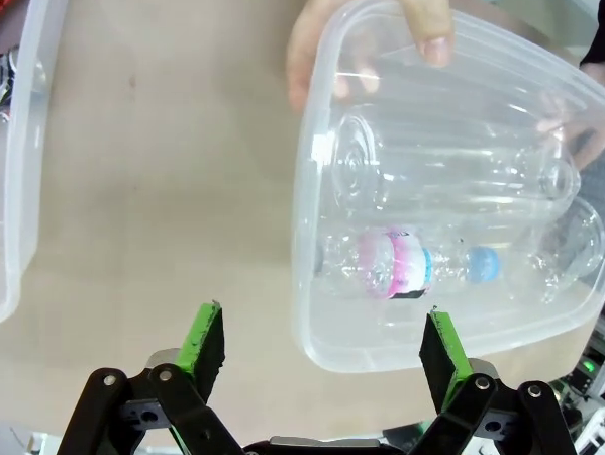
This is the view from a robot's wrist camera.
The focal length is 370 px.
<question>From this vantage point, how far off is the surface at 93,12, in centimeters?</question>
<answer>25 cm</answer>
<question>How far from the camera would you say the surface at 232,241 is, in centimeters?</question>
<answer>35 cm</answer>
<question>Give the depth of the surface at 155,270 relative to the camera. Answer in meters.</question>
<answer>0.32 m</answer>
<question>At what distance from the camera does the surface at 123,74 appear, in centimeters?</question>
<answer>28 cm</answer>
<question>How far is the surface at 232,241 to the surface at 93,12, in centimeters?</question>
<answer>26 cm</answer>
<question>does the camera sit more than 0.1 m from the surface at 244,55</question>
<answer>Yep</answer>
